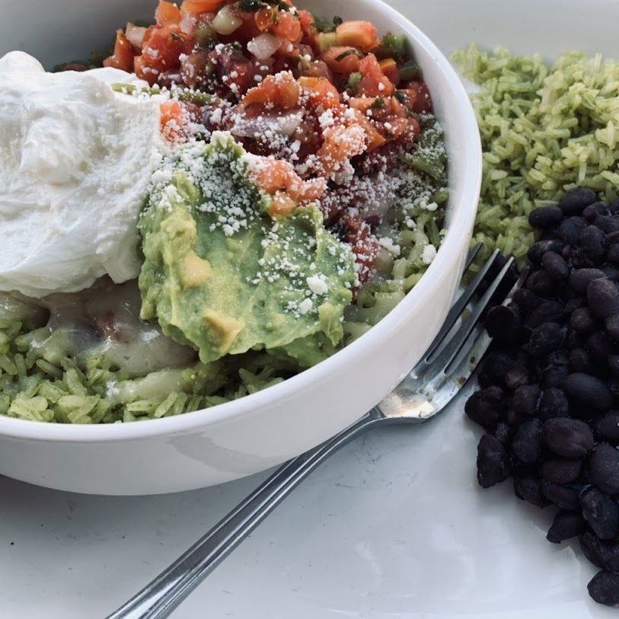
* **the pico de gallo at x=290, y=97 z distance from camera:** 13.9 in
* **camera depth of the spot at pixel x=311, y=45:** 15.1 in
* **distance camera to the mashed avocado at x=243, y=274:** 12.9 in
* **line length the fork tine at x=470, y=321 to the mashed avocado at x=243, y=274:** 4.1 in
